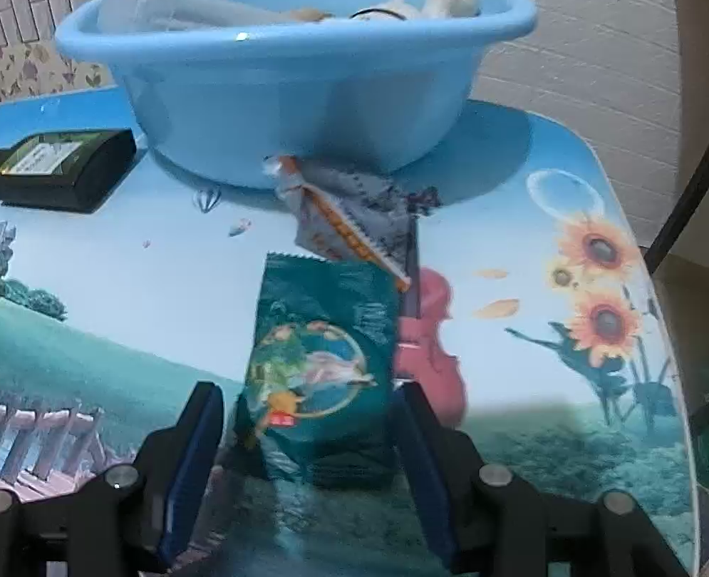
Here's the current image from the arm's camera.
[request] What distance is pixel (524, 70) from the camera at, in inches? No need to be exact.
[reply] 26 inches, roughly.
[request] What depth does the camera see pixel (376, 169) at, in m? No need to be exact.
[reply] I'd estimate 0.19 meters.
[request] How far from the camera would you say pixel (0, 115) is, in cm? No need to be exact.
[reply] 30 centimeters from the camera.
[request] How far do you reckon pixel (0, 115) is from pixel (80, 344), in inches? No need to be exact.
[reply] 14 inches
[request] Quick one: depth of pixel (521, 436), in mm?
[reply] Looks like 136 millimeters.
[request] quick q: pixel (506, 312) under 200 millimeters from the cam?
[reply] yep
